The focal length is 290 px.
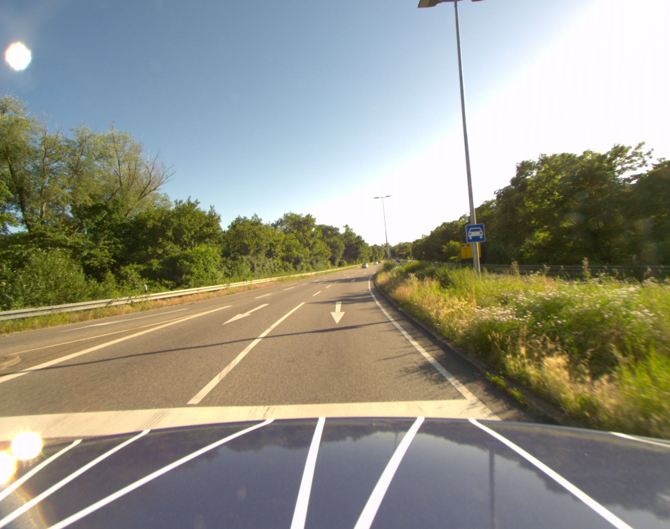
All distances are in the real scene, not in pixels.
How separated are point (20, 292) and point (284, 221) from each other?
5146cm

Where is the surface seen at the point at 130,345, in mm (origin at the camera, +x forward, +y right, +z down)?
(6692, -4905, 1916)

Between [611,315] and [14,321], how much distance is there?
1622 centimetres

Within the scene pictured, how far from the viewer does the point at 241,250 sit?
3352cm

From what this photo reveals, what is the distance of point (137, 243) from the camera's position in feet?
92.6

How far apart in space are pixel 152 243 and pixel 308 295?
800 inches

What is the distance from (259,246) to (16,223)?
70.3 feet

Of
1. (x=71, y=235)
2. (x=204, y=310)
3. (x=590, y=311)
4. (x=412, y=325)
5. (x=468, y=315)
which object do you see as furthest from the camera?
(x=71, y=235)

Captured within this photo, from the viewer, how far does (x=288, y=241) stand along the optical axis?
55395mm

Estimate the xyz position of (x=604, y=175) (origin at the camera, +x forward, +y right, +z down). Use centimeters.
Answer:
(1981, 1727, -571)

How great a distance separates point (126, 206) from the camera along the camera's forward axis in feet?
91.1

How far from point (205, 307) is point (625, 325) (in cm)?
1512

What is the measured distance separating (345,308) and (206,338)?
227 inches

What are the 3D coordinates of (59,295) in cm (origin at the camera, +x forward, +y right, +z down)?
(1639, -1622, 183)

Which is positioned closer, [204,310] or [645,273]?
[204,310]

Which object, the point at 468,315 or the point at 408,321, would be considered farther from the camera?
the point at 408,321

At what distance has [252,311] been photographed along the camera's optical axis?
38.6 feet

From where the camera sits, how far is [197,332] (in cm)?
785

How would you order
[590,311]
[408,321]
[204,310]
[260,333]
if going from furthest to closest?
1. [204,310]
2. [408,321]
3. [260,333]
4. [590,311]

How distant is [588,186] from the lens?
20857 mm

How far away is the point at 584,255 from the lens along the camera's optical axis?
83.3 ft

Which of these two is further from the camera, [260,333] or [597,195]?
[597,195]

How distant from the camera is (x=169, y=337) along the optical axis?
7.47 meters
